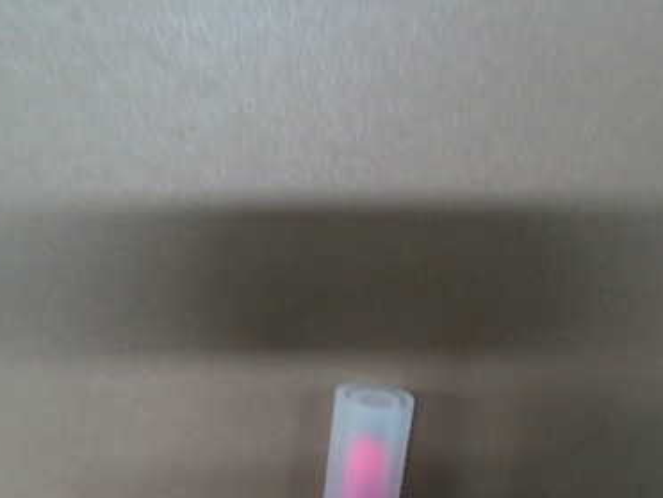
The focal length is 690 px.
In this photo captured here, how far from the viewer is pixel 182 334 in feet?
0.445

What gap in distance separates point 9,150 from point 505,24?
0.093 m

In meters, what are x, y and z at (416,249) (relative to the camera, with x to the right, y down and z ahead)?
(0.016, 0.000, 0.133)

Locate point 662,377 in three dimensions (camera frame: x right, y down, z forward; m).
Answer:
(0.068, 0.026, 0.138)

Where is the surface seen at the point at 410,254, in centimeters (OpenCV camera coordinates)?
(1.5, 0.1, 13.4)

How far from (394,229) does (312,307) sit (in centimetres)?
2.2

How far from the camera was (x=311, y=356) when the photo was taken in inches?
5.38

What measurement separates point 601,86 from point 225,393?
0.304 ft

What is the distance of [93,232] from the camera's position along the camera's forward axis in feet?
0.434

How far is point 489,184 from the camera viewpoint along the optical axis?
13.2cm

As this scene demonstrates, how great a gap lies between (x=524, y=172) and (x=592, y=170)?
0.013 meters

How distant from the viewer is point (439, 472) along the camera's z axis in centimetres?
14.1

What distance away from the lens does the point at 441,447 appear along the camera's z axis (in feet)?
0.459

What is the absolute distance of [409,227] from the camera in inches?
5.23

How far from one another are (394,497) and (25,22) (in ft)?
0.367

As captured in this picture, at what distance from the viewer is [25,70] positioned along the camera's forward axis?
128 mm

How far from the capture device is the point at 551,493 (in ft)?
0.465

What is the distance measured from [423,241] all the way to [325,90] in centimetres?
3.3
